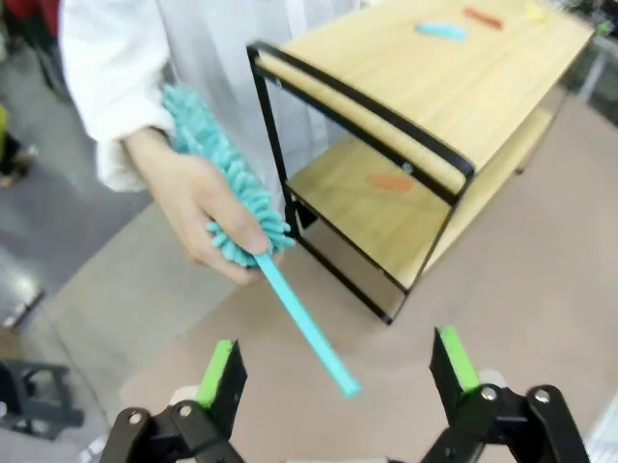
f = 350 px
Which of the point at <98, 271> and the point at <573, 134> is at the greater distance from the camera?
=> the point at <98, 271>
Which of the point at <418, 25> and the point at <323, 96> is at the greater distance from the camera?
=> the point at <418, 25>
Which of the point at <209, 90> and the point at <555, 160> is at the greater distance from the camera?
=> the point at <555, 160>
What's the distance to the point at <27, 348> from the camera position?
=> 143.5 cm
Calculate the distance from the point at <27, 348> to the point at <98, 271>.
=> 68.6 cm
